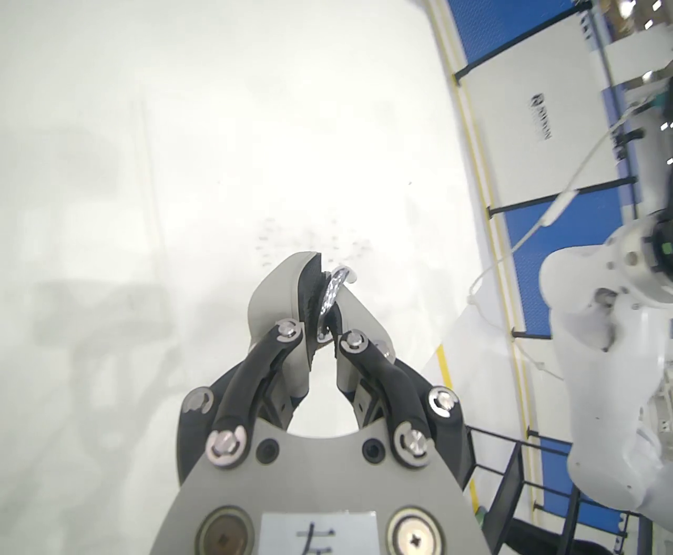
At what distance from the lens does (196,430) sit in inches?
2.59

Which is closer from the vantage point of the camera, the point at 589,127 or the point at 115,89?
the point at 115,89

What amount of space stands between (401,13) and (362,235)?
0.42m

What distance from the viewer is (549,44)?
6.012 feet

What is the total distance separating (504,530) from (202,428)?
2.33 metres

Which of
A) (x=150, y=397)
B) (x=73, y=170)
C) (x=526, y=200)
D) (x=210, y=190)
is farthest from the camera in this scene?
(x=526, y=200)

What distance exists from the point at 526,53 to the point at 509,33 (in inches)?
9.60

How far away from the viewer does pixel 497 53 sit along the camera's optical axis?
212.1 cm

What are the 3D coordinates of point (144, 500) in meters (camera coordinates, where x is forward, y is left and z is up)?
(0.148, 0.117, -0.144)

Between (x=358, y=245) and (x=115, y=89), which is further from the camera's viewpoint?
(x=358, y=245)

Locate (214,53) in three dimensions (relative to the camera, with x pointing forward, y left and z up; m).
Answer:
(0.187, 0.089, 0.177)

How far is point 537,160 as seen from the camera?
7.321 feet

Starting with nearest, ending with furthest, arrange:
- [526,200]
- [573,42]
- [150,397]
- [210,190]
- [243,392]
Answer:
[243,392] < [150,397] < [210,190] < [573,42] < [526,200]

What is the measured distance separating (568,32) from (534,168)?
1.10 metres

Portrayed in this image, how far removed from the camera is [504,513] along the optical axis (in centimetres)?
142.7

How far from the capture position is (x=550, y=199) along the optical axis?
2.28 metres

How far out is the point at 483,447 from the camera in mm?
2356

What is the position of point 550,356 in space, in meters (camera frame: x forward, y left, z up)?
(2.970, -2.783, -0.984)

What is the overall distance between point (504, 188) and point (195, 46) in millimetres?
3139

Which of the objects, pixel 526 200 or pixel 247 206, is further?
pixel 526 200

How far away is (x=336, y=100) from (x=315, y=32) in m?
0.07

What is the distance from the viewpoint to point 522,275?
2.75 meters

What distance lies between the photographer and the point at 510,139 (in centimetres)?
232.1
